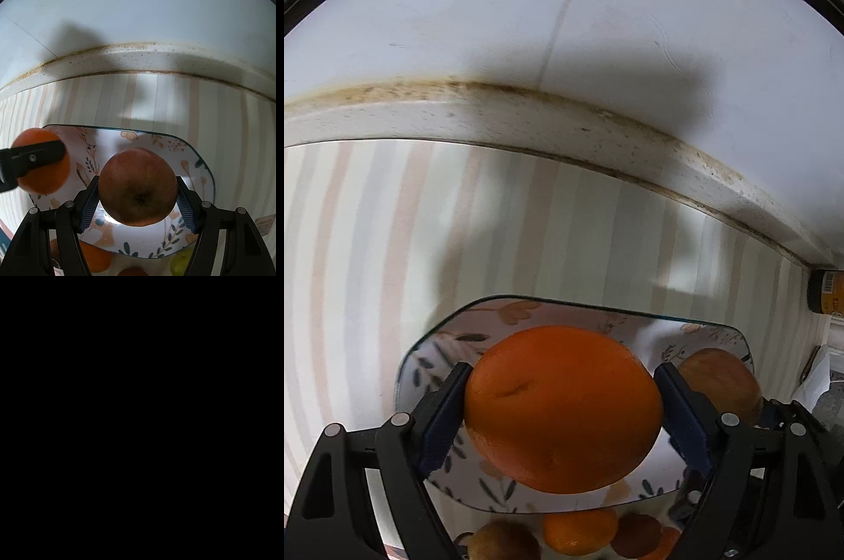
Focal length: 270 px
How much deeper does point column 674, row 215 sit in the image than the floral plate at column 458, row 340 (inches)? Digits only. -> 2.5
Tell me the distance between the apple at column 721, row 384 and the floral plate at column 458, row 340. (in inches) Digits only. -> 5.6
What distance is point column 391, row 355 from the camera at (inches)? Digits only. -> 5.3
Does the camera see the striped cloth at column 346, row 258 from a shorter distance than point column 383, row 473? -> No
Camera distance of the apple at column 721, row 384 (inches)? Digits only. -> 4.6
